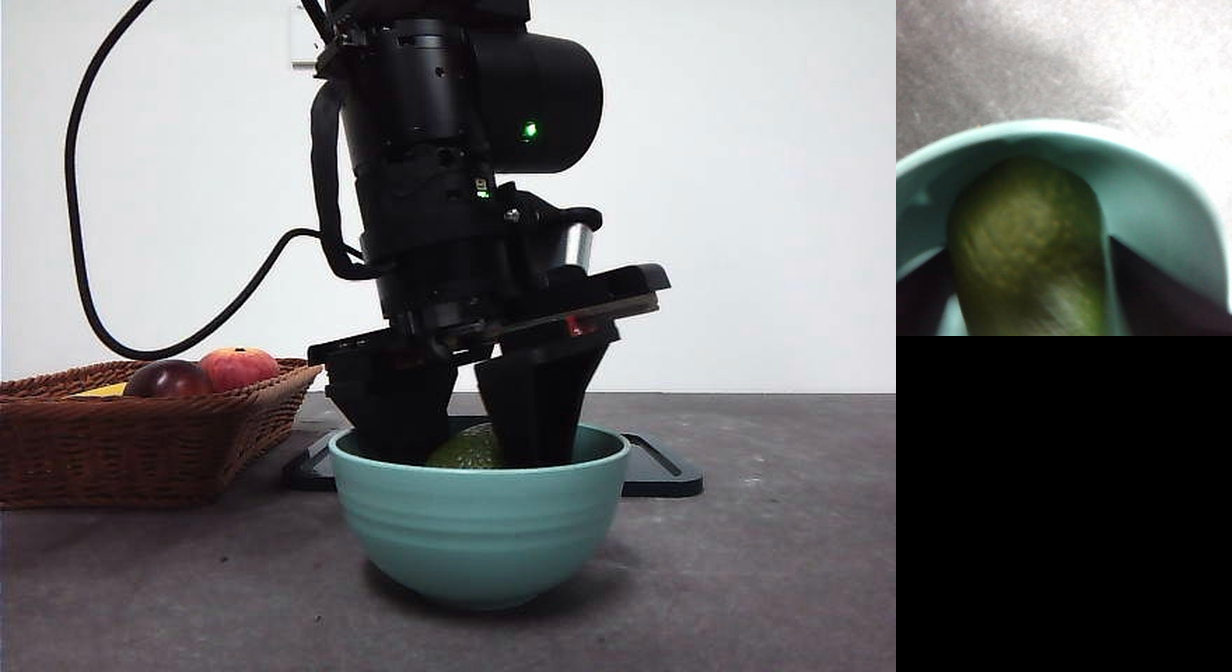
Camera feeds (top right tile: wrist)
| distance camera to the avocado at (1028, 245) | 8.7 cm |
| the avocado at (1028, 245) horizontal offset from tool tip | left: 0.3 cm |
